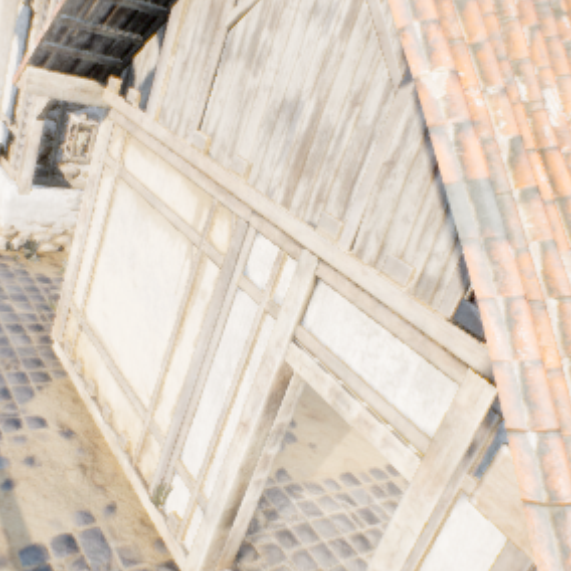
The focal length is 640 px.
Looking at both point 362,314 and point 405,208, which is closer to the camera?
point 405,208

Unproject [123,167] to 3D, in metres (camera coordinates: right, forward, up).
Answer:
(-1.65, 6.29, 1.19)

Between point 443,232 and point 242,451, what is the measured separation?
2.27m

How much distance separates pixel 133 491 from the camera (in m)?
5.89

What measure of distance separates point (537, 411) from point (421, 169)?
1616 mm

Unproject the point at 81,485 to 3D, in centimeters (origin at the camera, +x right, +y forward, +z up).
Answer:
(-187, 571, -180)

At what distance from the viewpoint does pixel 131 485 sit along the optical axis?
595 centimetres

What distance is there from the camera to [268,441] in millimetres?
4773

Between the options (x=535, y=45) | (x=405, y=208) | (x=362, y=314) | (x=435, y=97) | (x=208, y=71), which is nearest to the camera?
(x=435, y=97)

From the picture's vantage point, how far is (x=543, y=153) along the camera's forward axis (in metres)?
2.86

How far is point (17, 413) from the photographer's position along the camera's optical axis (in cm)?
625

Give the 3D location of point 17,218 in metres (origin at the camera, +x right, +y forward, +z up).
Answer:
(-4.03, 9.21, 1.01)

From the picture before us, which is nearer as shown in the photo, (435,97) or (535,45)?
(435,97)

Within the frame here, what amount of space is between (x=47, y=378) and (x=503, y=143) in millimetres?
5739

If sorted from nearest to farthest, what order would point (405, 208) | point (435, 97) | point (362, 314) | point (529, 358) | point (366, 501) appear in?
1. point (529, 358)
2. point (435, 97)
3. point (405, 208)
4. point (362, 314)
5. point (366, 501)

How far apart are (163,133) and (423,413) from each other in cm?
324

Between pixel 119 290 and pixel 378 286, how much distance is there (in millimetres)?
3458

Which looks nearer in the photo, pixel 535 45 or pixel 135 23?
pixel 535 45

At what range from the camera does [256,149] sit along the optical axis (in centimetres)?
455

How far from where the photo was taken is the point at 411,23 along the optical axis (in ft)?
8.31

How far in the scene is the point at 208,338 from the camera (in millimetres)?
5083

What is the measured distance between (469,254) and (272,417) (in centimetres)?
262

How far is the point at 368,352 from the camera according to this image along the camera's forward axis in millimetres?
3896
